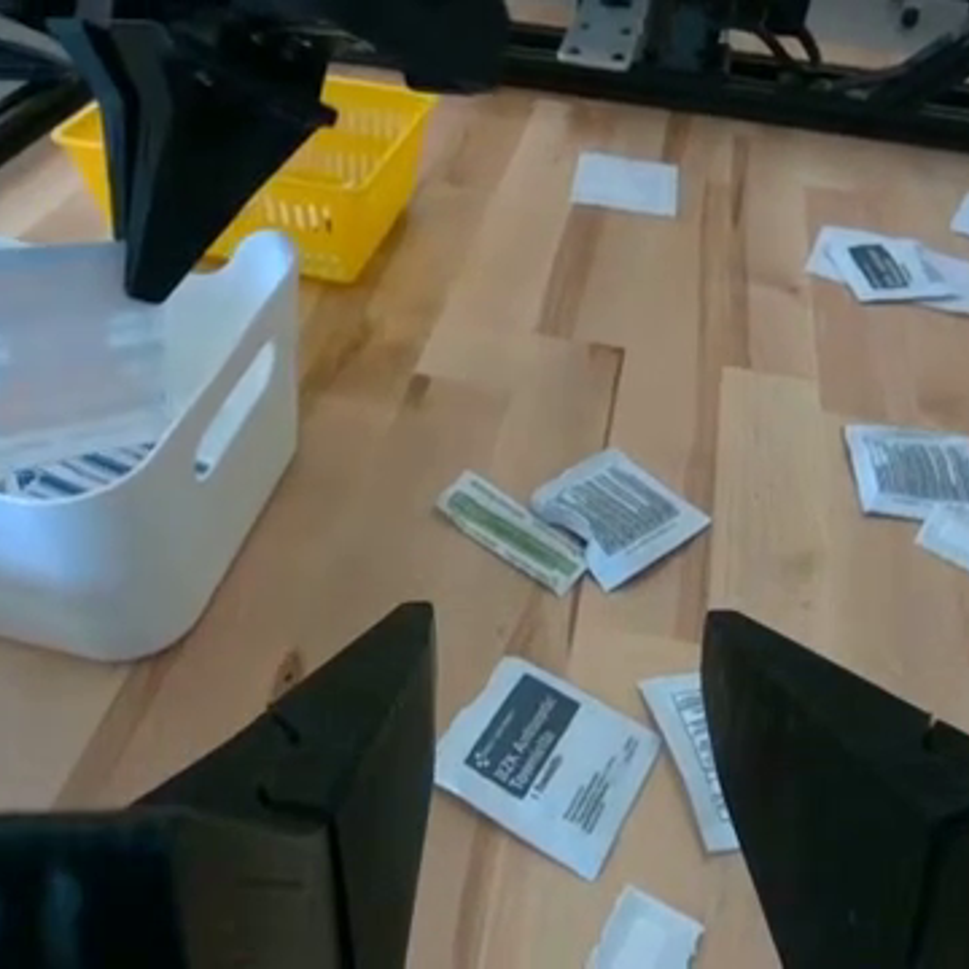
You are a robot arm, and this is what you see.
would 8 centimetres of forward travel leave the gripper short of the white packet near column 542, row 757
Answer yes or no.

yes

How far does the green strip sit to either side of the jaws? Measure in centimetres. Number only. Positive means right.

-2.6

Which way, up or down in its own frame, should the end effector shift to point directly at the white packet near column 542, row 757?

down

